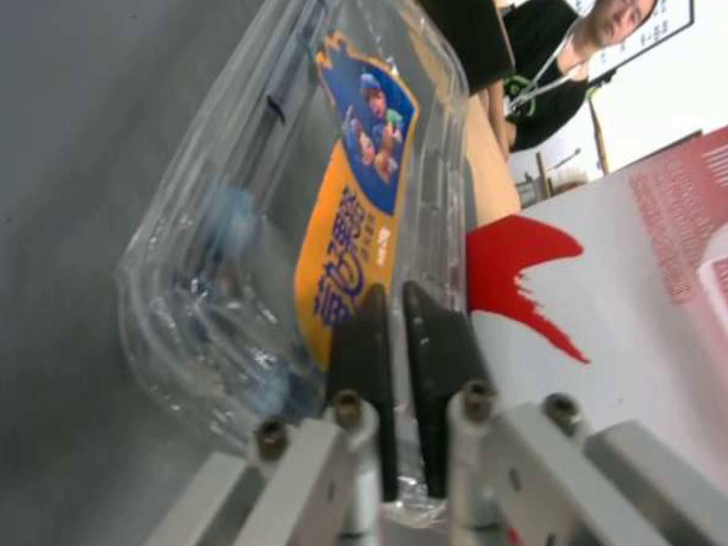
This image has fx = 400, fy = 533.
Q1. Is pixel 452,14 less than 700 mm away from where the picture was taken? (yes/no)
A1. Yes

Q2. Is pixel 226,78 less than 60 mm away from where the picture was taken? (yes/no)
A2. No

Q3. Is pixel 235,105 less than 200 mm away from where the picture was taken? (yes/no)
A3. Yes

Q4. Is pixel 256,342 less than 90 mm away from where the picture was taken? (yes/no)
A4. No

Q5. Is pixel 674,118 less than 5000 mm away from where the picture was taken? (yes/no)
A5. Yes

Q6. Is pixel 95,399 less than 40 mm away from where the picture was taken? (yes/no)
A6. No

